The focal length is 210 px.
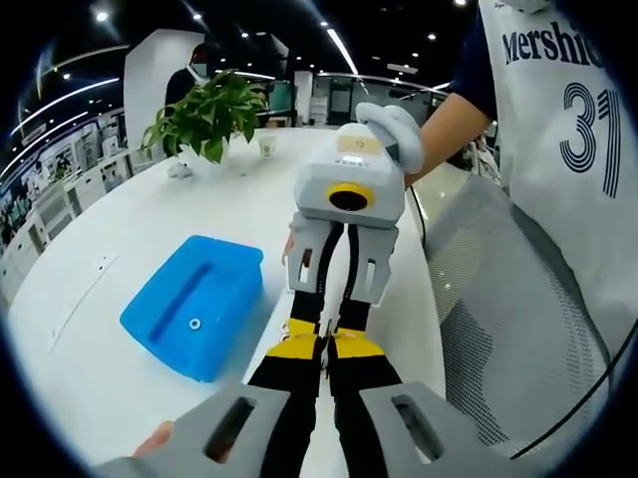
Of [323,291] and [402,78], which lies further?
[402,78]

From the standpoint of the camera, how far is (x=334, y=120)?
223.87 inches

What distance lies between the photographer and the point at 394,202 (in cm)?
12.6

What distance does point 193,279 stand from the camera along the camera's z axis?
0.849 feet

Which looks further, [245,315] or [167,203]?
[167,203]

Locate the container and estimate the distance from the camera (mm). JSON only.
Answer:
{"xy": [155, 315], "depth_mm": 187}

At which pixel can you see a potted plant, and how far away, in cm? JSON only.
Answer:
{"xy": [205, 114], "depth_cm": 40.1}

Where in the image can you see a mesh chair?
[498, 299]

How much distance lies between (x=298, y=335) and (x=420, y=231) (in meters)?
0.343

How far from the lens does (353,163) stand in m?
0.108

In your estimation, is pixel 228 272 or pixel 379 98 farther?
pixel 379 98

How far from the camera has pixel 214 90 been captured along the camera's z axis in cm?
44.3

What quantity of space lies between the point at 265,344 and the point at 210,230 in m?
0.258

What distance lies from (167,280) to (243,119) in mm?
482

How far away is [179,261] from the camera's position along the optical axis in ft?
0.776

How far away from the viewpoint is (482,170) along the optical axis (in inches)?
58.95

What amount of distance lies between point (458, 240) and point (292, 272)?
0.918 feet

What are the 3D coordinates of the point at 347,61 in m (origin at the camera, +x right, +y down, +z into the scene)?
(0.672, -4.774, 4.077)

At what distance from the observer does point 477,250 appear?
0.252m

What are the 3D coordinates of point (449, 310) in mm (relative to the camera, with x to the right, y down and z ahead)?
(188, 105, 258)
